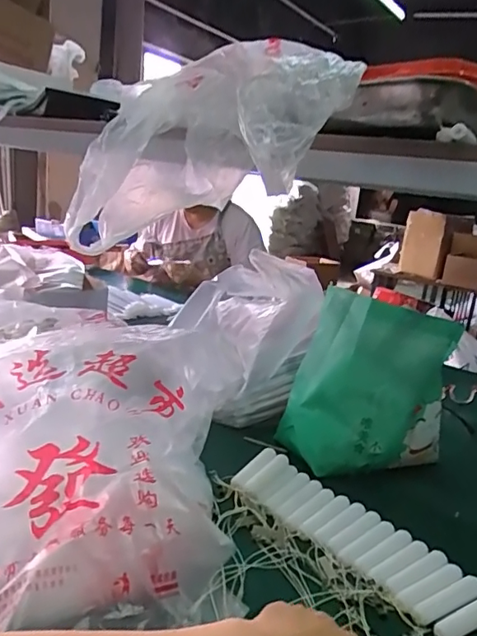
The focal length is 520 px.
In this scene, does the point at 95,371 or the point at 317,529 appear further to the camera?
the point at 317,529

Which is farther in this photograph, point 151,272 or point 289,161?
point 151,272

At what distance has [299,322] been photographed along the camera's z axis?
89.2 cm

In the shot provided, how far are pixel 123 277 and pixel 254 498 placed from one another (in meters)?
1.350

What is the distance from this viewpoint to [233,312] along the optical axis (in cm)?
85.6

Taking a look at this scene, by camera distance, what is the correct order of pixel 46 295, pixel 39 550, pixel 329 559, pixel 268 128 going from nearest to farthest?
1. pixel 39 550
2. pixel 268 128
3. pixel 329 559
4. pixel 46 295

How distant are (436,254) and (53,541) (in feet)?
8.089

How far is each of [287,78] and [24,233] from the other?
2.187 meters

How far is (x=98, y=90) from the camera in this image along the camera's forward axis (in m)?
0.911

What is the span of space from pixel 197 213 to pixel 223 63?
1.220 m

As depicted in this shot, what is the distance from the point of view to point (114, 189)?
641 millimetres

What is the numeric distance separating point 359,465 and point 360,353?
0.150 metres

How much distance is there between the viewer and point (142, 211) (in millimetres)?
652

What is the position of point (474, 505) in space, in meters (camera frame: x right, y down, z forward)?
(0.300, 0.238, 0.663)

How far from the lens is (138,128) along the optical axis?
1.991 feet

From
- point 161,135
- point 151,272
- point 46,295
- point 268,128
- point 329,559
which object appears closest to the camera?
point 268,128

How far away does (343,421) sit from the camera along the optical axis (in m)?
0.681

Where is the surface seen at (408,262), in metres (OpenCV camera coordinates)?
(0.866, -0.284, 2.666)

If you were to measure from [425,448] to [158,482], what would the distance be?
398 mm

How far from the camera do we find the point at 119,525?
441 mm

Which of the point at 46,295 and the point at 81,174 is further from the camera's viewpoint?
the point at 46,295

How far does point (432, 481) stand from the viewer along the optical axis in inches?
27.46

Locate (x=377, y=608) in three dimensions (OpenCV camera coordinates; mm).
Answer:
(127, 265, 476)
